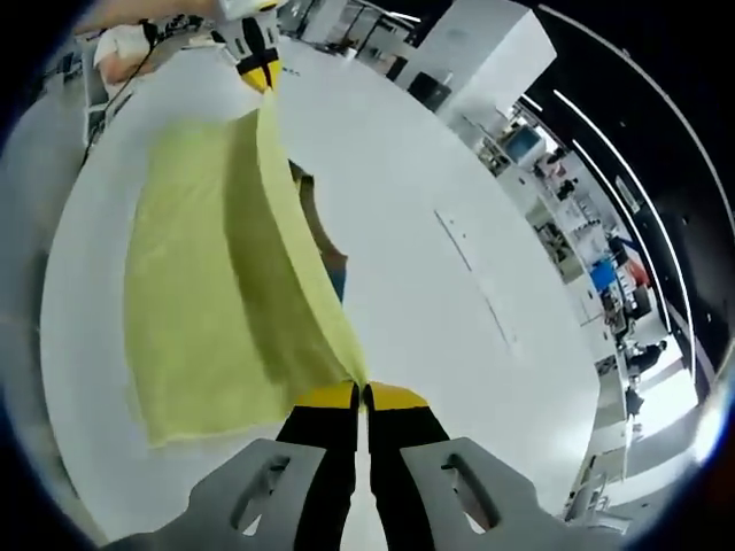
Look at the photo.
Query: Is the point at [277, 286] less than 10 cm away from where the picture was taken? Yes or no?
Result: No.
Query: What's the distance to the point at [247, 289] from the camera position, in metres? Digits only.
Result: 0.183
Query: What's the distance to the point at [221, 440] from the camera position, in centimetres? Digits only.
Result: 12.2
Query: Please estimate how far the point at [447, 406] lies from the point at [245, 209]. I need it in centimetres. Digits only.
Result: 29.0
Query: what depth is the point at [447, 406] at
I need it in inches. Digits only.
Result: 8.6
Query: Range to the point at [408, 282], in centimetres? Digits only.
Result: 28.4
